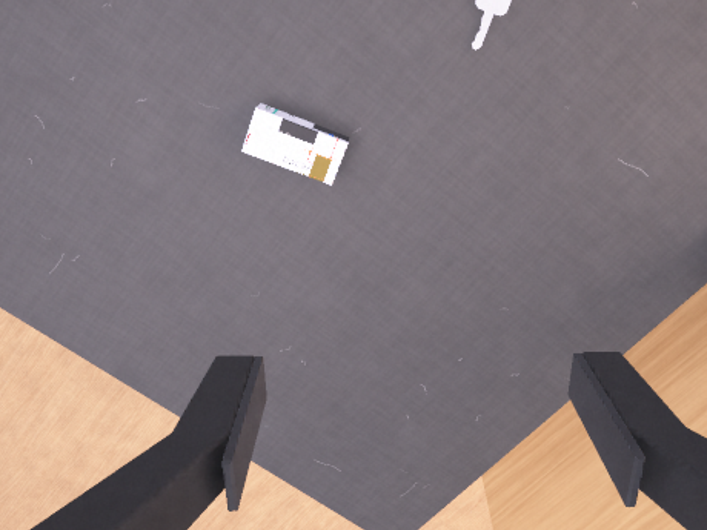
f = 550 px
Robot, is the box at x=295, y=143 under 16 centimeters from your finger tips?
No.
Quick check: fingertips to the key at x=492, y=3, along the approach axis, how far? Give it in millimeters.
299 millimeters.
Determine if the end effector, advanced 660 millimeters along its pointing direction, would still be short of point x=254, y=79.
No.
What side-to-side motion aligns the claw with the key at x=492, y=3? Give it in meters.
Right by 0.075 meters.
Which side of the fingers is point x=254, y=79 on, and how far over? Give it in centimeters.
Left by 9.3 centimeters.
